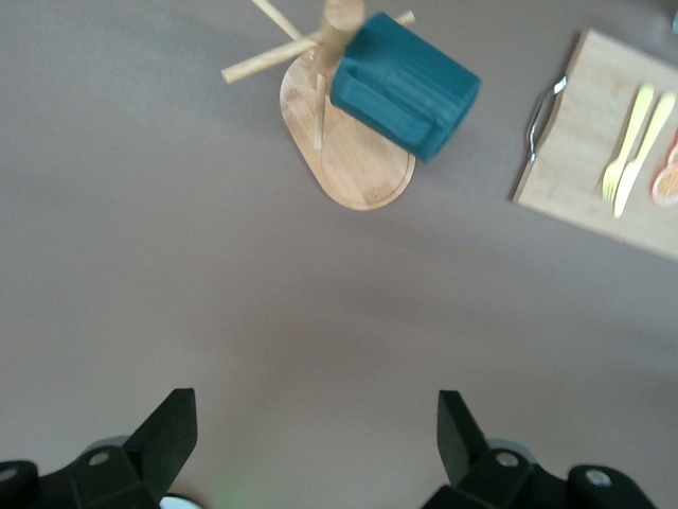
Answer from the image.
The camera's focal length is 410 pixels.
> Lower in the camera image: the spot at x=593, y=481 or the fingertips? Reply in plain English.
The spot at x=593, y=481 is lower in the camera image.
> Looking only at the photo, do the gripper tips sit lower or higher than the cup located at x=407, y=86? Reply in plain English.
In the photo, the gripper tips appear lower than the cup located at x=407, y=86.
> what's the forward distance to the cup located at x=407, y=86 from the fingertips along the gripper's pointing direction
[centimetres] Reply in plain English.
It's 14.5 cm.
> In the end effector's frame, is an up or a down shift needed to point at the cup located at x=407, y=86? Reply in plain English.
Move up.
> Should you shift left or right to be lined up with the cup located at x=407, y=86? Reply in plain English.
My answer: right.
